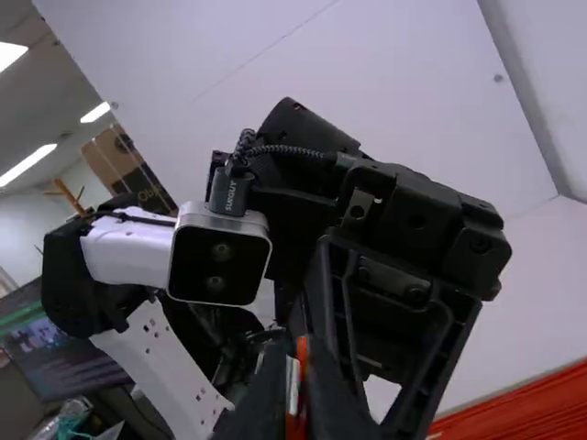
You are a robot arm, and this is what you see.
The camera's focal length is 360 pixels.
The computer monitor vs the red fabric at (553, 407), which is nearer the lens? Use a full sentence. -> For the computer monitor versus the red fabric at (553, 407), closer to the camera is the red fabric.
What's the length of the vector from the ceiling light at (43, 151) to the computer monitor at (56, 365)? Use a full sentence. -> The ceiling light at (43, 151) and the computer monitor at (56, 365) sit about 147.5 inches from each other.
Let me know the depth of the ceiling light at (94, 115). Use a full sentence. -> The ceiling light at (94, 115) appears at a camera distance of 149.0 inches.
